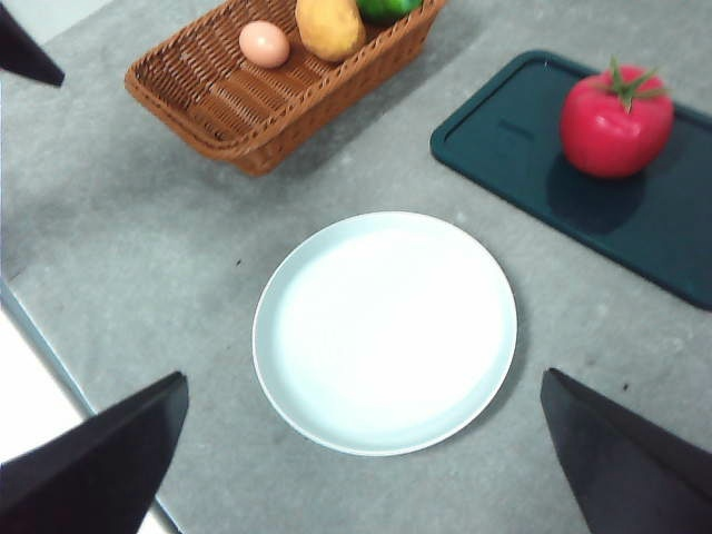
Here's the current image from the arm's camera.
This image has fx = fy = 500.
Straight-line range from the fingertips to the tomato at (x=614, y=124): 31 cm.
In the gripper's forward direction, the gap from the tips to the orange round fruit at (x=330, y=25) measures 40 cm.
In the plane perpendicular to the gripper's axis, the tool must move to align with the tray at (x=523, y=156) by 13 cm to the right and 0 cm up.
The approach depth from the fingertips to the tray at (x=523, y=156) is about 32 cm.
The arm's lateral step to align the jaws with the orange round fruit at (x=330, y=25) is 3 cm to the left.
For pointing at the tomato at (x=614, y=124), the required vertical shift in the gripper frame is up.
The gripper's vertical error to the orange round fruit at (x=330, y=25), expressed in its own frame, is 11 cm up.
